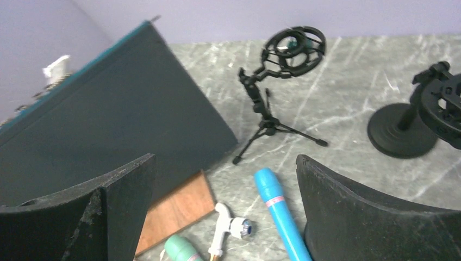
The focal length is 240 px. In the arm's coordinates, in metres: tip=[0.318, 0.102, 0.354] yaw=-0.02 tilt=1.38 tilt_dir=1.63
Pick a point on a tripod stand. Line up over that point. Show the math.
Tripod stand: at (271, 126)
Spot straight below the gripper: (298, 222)
Error right in the image ≈ -0.026 m
Error up in the image ≈ 0.177 m
Image right, in the arm's axes = (cos(yaw), sin(yaw)) = (cos(-0.02), sin(-0.02)) = (1.000, -0.020)
Image up, in the arm's axes = (-sin(yaw), cos(yaw)) = (0.020, 1.000)
Move = error right · image right + error up · image up = -0.026 · (1.000, -0.020) + 0.177 · (0.020, 1.000) = (-0.022, 0.178) m
Goal = tip + move = (0.318, 0.102) + (-0.022, 0.178) = (0.296, 0.280) m
Distance to move = √((-0.022)² + 0.178²) = 0.179 m
Already lined up (within 0.02 m)? 0.179 ≥ 0.02, so no
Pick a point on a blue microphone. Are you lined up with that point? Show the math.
Blue microphone: at (268, 184)
Spot straight below the gripper: (298, 222)
Error right in the image ≈ -0.043 m
Error up in the image ≈ 0.064 m
Image right, in the arm's axes = (cos(yaw), sin(yaw)) = (cos(-0.02), sin(-0.02)) = (1.000, -0.020)
Image up, in the arm's axes = (-sin(yaw), cos(yaw)) = (0.020, 1.000)
Move = error right · image right + error up · image up = -0.043 · (1.000, -0.020) + 0.064 · (0.020, 1.000) = (-0.042, 0.065) m
Goal = tip + move = (0.318, 0.102) + (-0.042, 0.065) = (0.276, 0.167) m
Distance to move = √((-0.042)² + 0.065²) = 0.077 m
Lined up (within 0.02 m)? 0.077 ≥ 0.02, so no
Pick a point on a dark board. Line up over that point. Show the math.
Dark board: at (129, 110)
Spot straight below the gripper: (298, 222)
Error right in the image ≈ -0.245 m
Error up in the image ≈ 0.171 m
Image right, in the arm's axes = (cos(yaw), sin(yaw)) = (cos(-0.02), sin(-0.02)) = (1.000, -0.020)
Image up, in the arm's axes = (-sin(yaw), cos(yaw)) = (0.020, 1.000)
Move = error right · image right + error up · image up = -0.245 · (1.000, -0.020) + 0.171 · (0.020, 1.000) = (-0.242, 0.176) m
Goal = tip + move = (0.318, 0.102) + (-0.242, 0.176) = (0.076, 0.278) m
Distance to move = √((-0.242)² + 0.176²) = 0.299 m
Already lined up (within 0.02 m)? 0.299 ≥ 0.02, so no
